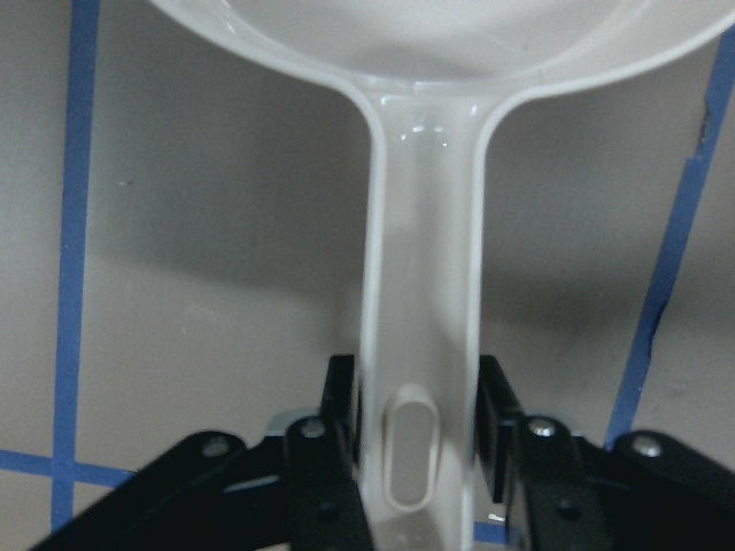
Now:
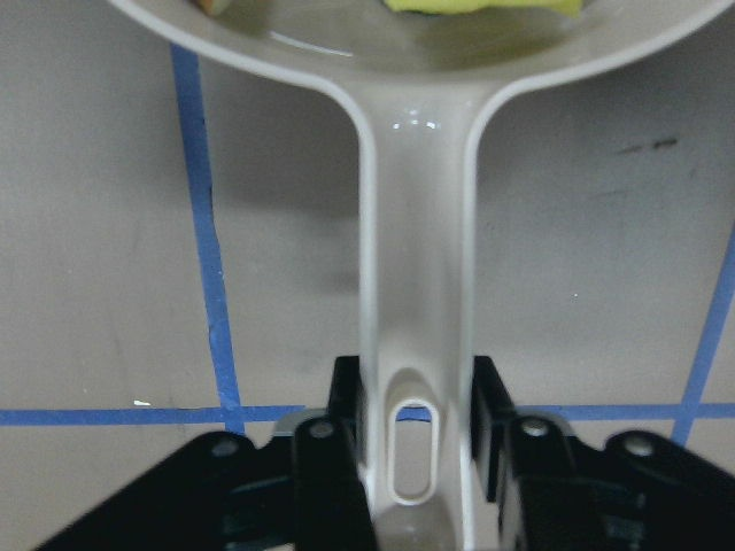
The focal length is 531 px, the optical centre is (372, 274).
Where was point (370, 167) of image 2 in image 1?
moved
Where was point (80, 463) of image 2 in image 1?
out of view
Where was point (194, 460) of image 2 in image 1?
on the gripper
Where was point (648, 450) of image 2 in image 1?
on the gripper
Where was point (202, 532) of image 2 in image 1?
on the gripper
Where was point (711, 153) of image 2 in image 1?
out of view
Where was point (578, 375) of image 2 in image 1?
out of view
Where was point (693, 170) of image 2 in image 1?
out of view
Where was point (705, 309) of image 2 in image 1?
out of view
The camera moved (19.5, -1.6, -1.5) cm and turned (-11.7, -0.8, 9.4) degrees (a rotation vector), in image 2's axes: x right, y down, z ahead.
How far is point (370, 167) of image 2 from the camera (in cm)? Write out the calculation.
In image 1: it moved, so can't triangulate
Depth ≈ 14.5 cm
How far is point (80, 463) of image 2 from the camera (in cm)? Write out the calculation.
In image 1: out of view, so can't triangulate
Depth ≈ 26.7 cm
